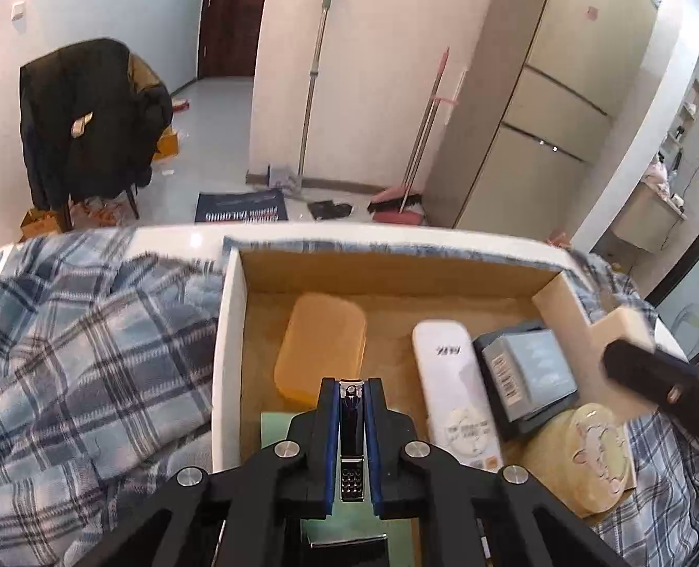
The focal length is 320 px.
[request] What's the distance between the blue plaid cloth at (91, 359) and the nail clipper at (352, 442) (centimeters)? Leave out the unit.
[reply] 14.7
[request] The pink broom at (421, 130): more than 200 centimeters from the lens or not?
[reply] no
[request] Can you tell how far the orange case at (322, 351) is from the camera (centimeters)? Leave out the unit.
[reply] 15.9
